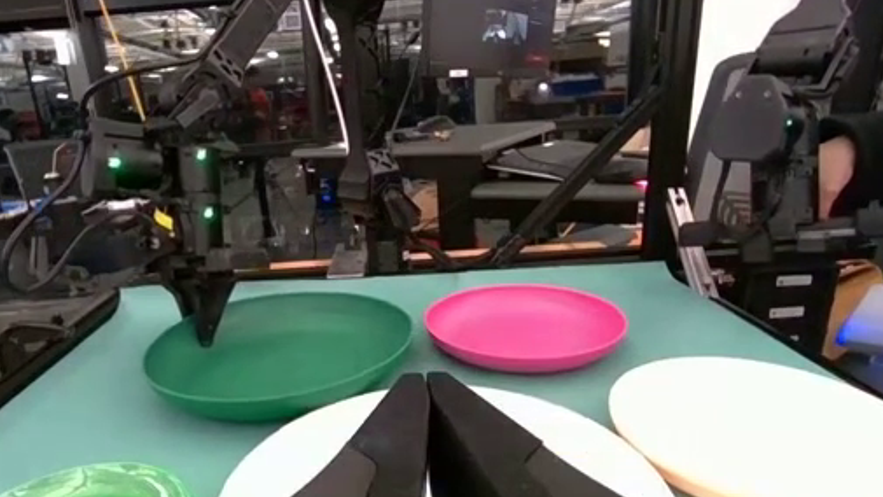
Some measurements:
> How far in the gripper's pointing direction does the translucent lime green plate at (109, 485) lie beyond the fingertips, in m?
0.227 m
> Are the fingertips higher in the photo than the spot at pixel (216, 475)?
yes
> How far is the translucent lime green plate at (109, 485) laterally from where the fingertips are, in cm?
19.2 cm left
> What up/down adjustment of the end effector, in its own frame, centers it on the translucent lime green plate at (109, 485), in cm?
20.4 cm down
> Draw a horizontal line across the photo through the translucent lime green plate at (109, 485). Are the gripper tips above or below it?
above
